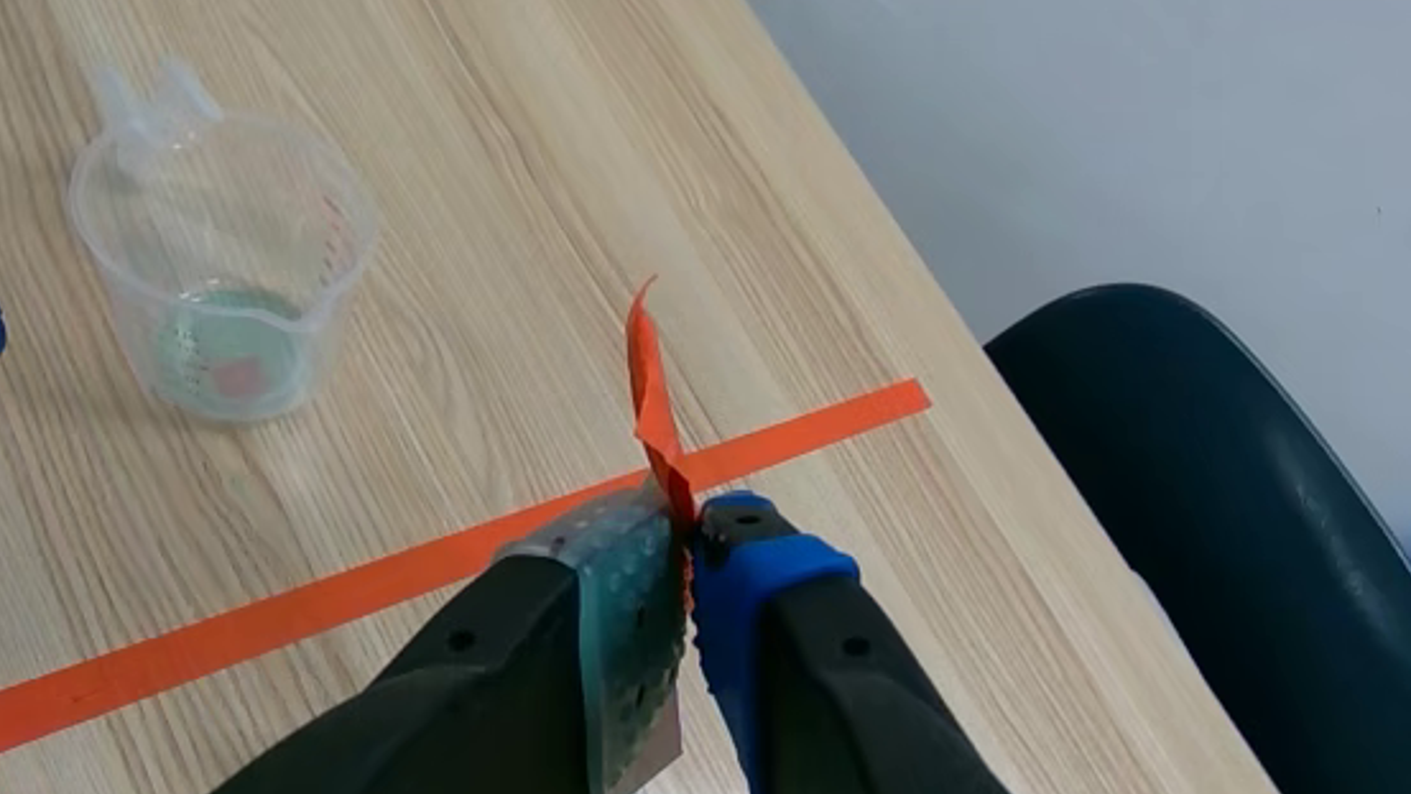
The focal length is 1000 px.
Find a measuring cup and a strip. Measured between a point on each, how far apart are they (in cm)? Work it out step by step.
Measuring cup: at (228, 228), depth ≈ 42.6 cm
Strip: at (103, 682), depth ≈ 33.4 cm
Difference in the image plane ≈ 18.0 cm
Depth difference = 42.6 - 33.4 = 9.2 cm
Total distance = √(difference in the image plane² + depth difference²) = √(18.0² + 9.2²) = 20.2 cm
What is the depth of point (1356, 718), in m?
0.549
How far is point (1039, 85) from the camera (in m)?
0.989
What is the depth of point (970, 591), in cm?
51.4
